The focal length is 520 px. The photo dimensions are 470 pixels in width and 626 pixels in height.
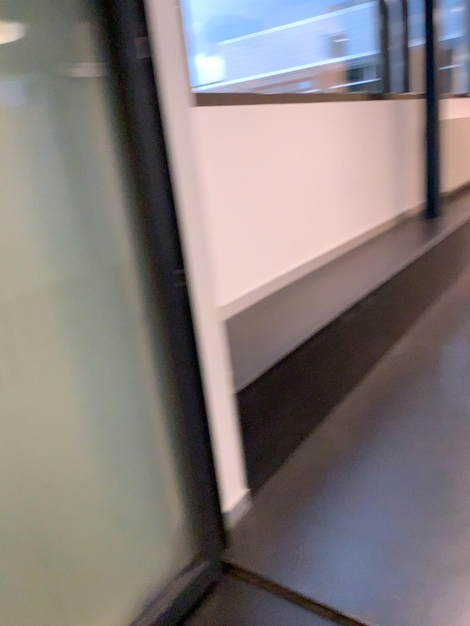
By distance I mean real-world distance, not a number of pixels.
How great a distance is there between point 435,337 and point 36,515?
8.99ft

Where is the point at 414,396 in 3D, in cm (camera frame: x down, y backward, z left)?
(47, -270, -93)

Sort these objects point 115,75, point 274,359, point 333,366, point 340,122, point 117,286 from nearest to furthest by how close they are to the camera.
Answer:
point 115,75 → point 117,286 → point 274,359 → point 333,366 → point 340,122

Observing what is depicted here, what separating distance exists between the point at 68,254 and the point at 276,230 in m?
2.15

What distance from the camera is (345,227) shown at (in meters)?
4.22

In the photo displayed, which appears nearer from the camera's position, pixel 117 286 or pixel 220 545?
pixel 117 286

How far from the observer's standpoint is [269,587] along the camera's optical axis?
1.67 metres

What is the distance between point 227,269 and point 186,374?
1.25m

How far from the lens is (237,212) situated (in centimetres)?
297

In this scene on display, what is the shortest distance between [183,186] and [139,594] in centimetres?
170

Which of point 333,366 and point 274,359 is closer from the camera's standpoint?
point 274,359

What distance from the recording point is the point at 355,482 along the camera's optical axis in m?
2.11

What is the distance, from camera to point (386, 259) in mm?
3697

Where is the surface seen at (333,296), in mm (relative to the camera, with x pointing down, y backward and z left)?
(-59, -3008, -573)

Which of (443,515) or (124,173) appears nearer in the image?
(124,173)

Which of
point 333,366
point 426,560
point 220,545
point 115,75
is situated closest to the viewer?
point 115,75

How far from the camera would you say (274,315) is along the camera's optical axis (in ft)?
8.79

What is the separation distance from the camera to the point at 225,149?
9.26ft

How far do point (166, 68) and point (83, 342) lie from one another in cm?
99

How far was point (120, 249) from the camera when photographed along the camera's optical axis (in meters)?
1.42

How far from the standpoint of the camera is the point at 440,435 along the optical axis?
2346 mm

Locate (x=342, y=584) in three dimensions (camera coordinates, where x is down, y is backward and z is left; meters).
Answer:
(0.88, -1.64, -0.34)

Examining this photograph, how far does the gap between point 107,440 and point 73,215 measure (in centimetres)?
65
